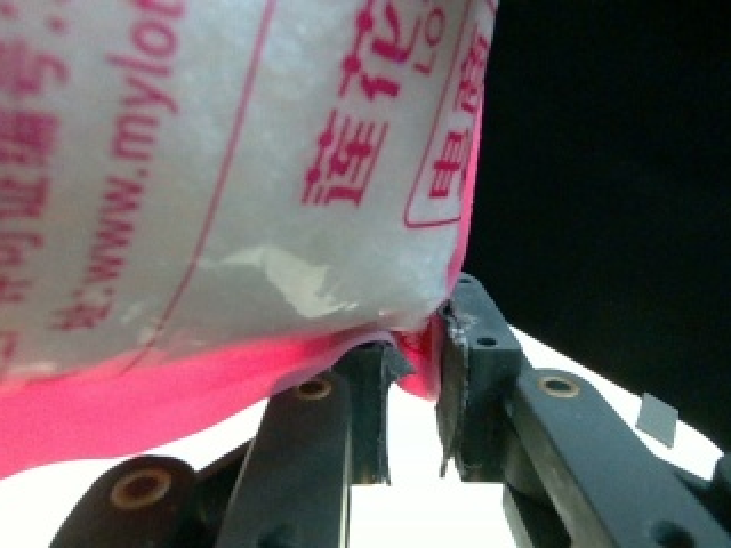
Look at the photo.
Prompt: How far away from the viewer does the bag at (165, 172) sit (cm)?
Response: 4.1

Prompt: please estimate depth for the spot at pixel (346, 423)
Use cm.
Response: 6.4

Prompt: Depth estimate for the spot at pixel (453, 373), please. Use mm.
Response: 82

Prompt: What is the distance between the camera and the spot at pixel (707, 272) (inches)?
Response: 10.7

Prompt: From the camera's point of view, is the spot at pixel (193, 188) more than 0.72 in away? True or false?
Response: true

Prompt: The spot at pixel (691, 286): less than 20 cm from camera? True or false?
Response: false

